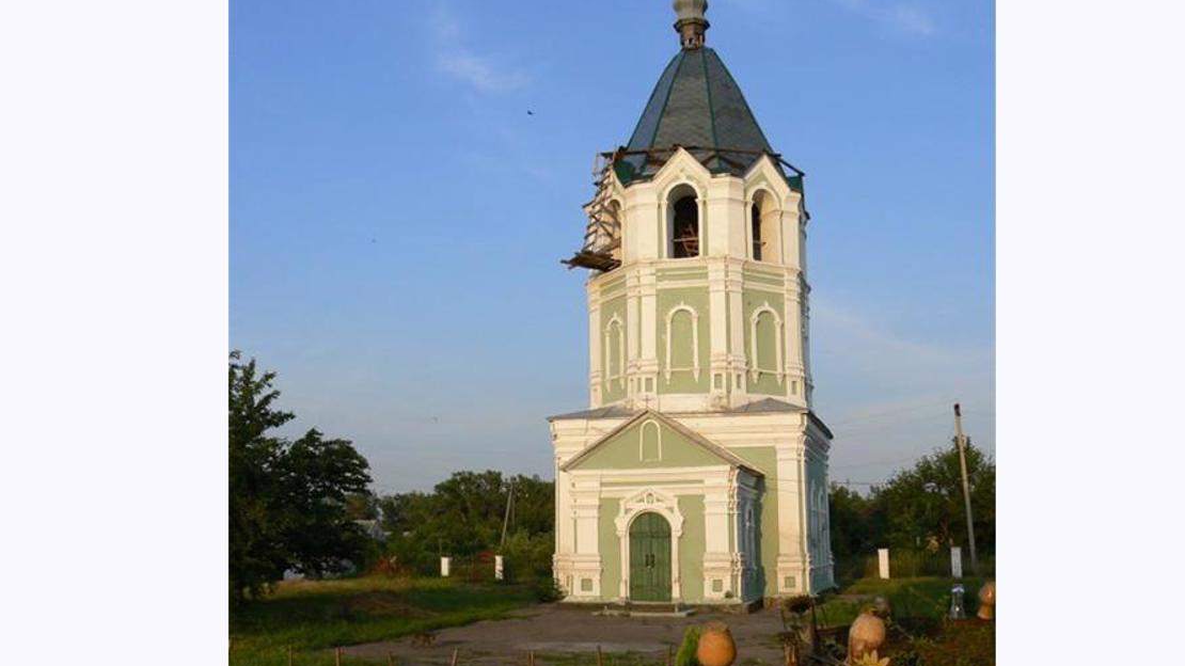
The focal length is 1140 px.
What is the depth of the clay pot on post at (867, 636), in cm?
697.3
